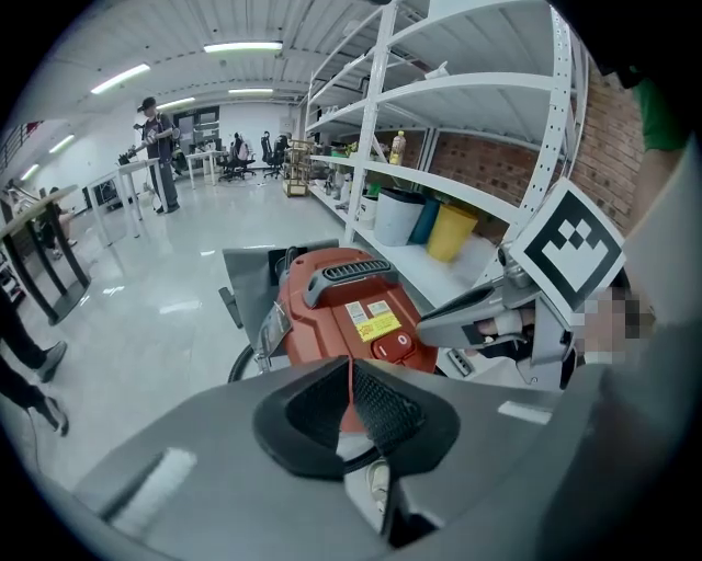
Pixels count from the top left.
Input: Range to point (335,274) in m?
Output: 0.201 meters
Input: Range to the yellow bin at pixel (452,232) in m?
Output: 0.743 meters
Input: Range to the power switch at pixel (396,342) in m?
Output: 0.182 meters
